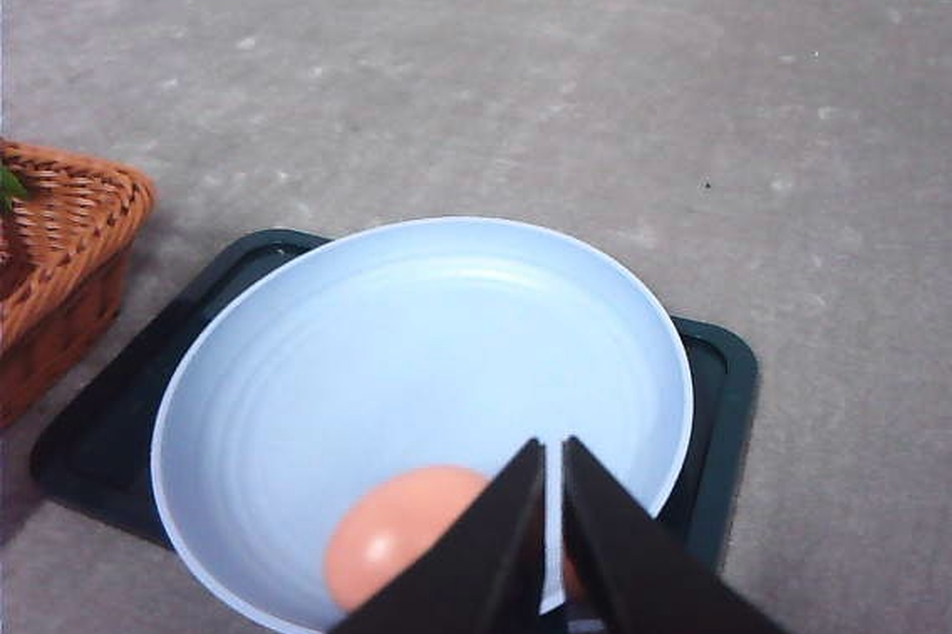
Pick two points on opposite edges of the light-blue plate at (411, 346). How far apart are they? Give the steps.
True size ≈ 19.5 cm
Edges: (157, 502), (665, 314)
Size in the image = sqrt((665 - 157)^2 + (502 - 314)^2) = 542 px
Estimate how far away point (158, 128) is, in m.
0.486
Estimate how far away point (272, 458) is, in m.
0.293
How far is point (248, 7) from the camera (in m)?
0.612
